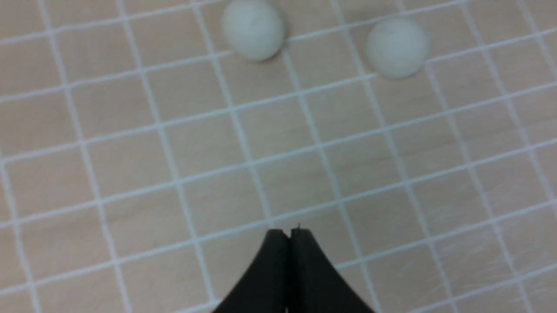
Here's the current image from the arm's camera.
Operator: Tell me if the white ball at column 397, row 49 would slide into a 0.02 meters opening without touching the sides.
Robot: No
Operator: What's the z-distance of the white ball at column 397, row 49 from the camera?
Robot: 24.0 centimeters
